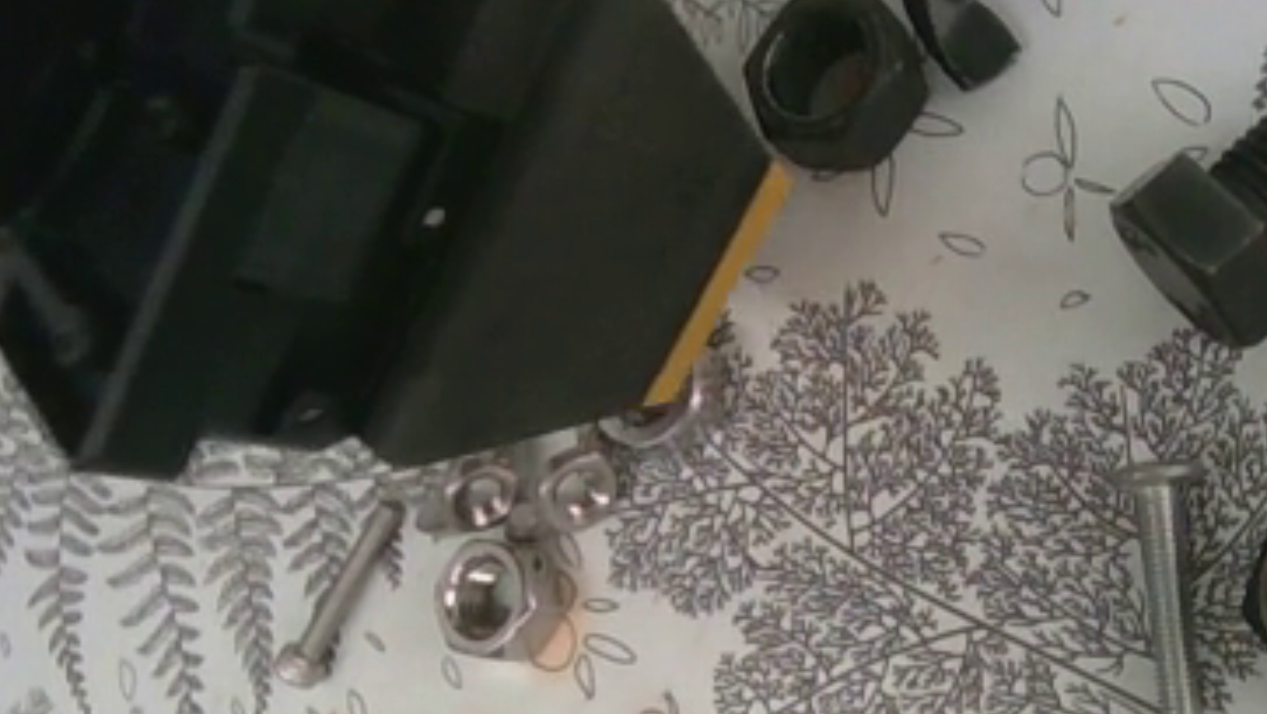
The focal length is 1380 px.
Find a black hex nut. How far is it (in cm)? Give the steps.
Position in the image: (834, 75)
Endpoints: (774, 20), (898, 143)
Size in the image = sqrt((898 - 774)^2 + (143 - 20)^2) = 175 px
True size ≈ 2.6 cm
Depth = focal length * true size / size in the image = 1380 * 2.6 / 175 = 20.5 cm
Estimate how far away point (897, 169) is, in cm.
20.8
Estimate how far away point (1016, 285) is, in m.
0.196
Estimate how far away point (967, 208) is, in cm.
20.1
